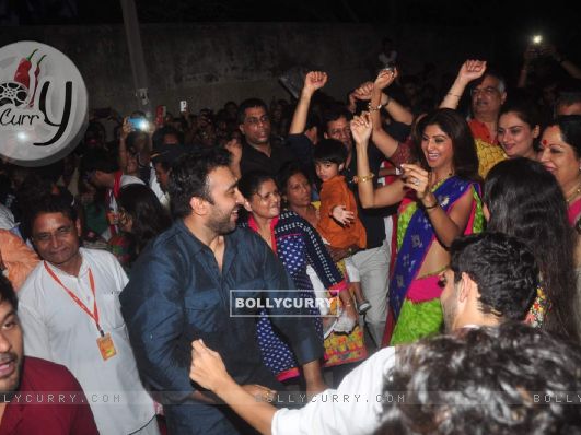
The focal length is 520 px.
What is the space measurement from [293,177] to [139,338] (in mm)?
1992

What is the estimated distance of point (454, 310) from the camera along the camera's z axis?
178cm

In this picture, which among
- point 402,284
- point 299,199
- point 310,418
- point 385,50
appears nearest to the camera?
point 310,418

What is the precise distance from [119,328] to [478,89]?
11.5 ft

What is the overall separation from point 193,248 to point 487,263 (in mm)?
1325

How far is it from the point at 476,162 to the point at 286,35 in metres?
10.6

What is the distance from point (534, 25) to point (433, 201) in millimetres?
17444

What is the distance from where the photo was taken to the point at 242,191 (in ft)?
11.4

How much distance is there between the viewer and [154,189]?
4923 mm

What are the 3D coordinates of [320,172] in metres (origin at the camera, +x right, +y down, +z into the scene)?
(0.24, -0.36, 4.14)

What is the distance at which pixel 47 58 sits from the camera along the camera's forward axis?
7697 millimetres

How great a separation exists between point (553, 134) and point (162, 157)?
3214mm

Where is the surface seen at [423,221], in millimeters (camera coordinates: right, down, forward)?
(777, 22, 3035)

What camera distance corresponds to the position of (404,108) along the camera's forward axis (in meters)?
4.87

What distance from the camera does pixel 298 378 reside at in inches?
133

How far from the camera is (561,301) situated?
7.18 feet

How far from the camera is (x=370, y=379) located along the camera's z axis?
1.45 m

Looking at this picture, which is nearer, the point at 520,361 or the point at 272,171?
the point at 520,361

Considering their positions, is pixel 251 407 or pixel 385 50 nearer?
pixel 251 407

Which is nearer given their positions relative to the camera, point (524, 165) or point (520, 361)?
point (520, 361)

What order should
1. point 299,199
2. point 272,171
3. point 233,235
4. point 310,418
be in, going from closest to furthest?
point 310,418, point 233,235, point 299,199, point 272,171

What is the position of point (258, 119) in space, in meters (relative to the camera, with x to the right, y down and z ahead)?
(-0.30, -0.92, 4.89)

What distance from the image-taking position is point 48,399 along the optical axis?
6.05ft
